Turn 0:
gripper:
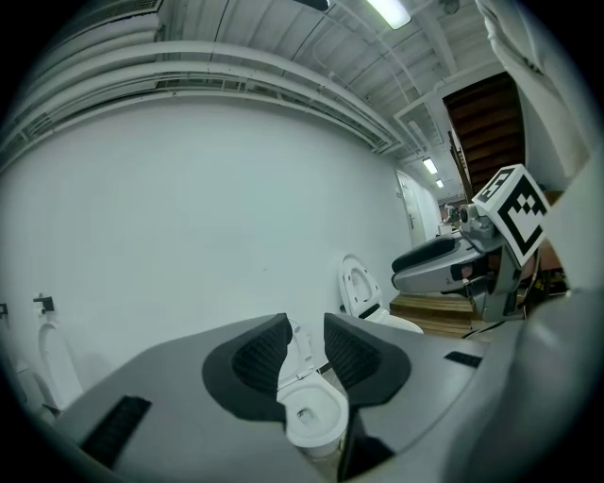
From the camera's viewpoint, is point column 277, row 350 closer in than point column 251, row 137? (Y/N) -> Y.
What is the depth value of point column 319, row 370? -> Approximately 102.5 centimetres.
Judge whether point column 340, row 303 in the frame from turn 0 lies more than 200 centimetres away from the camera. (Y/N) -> N.
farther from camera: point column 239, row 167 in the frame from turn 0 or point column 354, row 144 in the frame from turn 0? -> Point column 354, row 144 in the frame from turn 0.
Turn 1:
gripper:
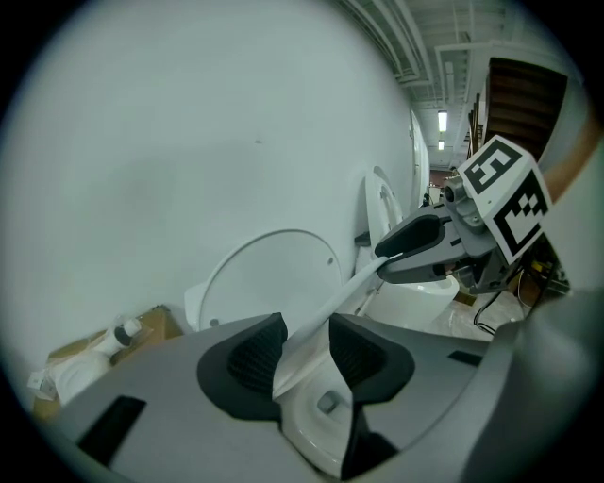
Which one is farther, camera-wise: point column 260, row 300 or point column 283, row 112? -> Point column 283, row 112.
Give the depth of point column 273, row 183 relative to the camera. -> Approximately 44.4 centimetres.
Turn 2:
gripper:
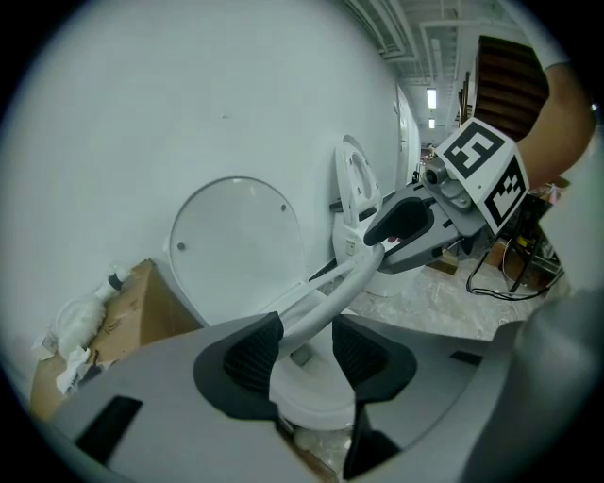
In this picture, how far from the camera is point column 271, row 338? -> Approximately 8.1 centimetres.
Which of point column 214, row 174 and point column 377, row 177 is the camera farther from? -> Point column 377, row 177.
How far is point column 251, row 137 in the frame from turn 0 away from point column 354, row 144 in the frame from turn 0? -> Approximately 159.8 centimetres.
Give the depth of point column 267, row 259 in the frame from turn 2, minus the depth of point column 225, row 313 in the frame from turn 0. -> -34.3 centimetres.
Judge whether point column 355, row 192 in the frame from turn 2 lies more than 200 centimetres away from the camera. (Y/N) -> N.
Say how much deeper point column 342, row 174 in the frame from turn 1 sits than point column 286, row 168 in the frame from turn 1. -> Approximately 21.8 centimetres.
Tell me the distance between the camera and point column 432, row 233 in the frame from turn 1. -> Approximately 15.3 centimetres.
